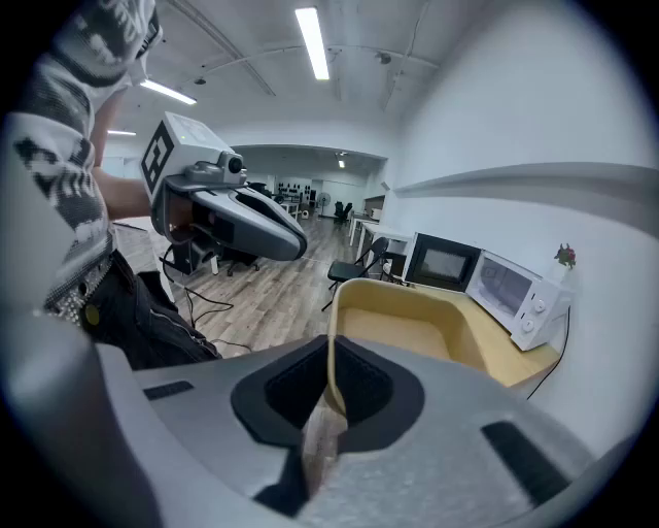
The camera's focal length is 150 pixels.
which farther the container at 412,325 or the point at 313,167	point at 313,167
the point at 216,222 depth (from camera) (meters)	0.1
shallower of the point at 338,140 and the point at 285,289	point at 285,289
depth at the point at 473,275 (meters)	0.6
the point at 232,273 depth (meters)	1.9
